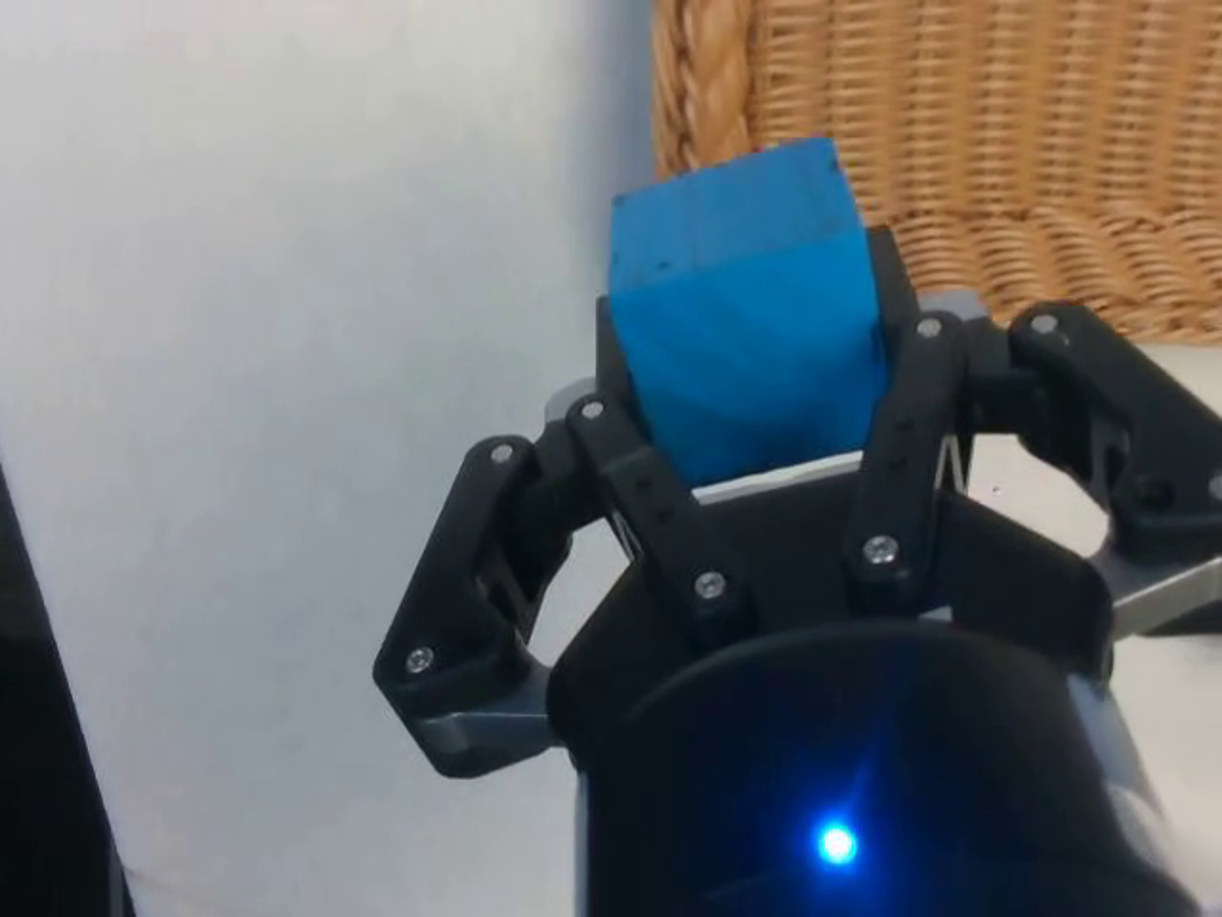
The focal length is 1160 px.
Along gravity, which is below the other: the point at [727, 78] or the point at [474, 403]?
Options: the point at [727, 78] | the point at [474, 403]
the point at [474, 403]
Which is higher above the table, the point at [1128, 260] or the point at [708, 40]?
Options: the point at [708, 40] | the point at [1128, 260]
the point at [708, 40]
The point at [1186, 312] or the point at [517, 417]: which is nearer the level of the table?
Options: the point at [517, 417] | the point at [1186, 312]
the point at [517, 417]
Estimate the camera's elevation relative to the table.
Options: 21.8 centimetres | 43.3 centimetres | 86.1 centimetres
43.3 centimetres
